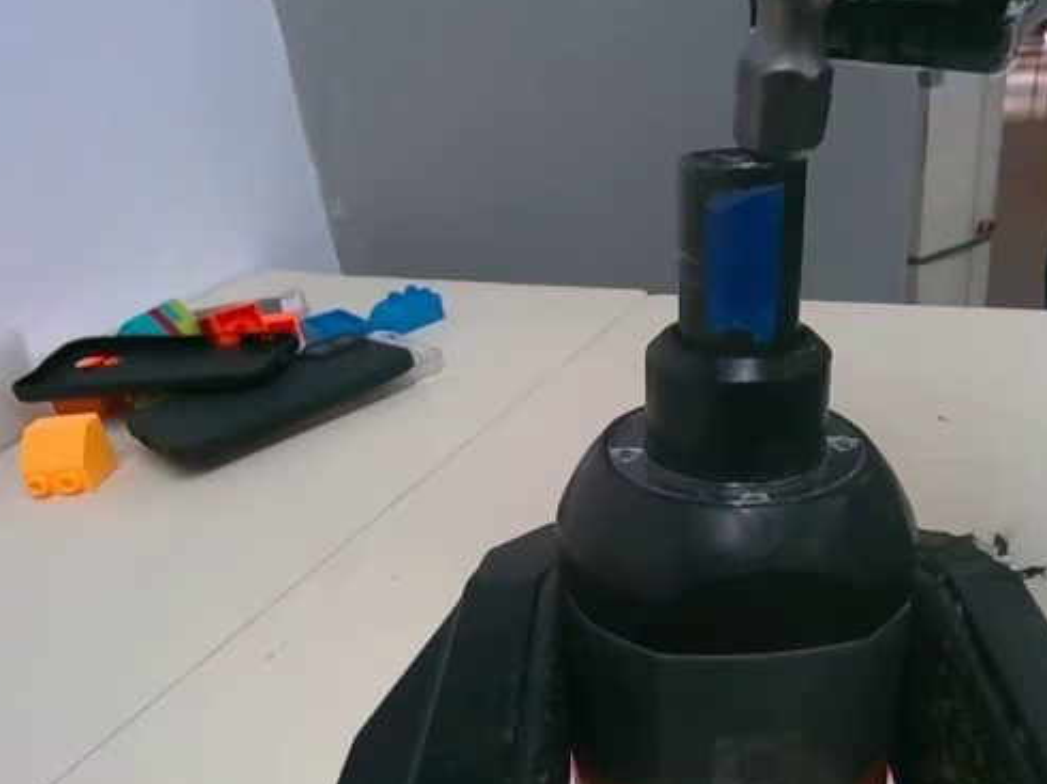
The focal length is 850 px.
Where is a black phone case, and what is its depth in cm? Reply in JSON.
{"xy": [193, 428], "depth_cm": 45.4}
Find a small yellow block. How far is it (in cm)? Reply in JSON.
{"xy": [65, 449], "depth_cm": 43.4}
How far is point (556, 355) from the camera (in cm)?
53.9
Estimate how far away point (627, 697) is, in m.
0.073
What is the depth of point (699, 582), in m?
0.068
